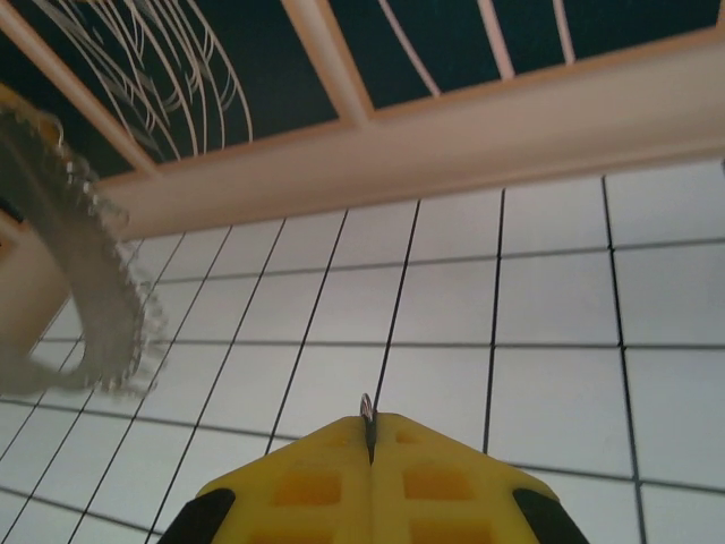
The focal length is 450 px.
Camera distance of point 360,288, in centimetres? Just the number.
49.8
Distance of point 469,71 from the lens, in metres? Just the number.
0.437
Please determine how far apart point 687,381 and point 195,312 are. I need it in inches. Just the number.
20.8
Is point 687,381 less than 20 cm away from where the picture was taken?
No.
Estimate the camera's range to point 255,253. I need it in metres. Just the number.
0.615
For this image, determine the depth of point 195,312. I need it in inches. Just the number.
23.2
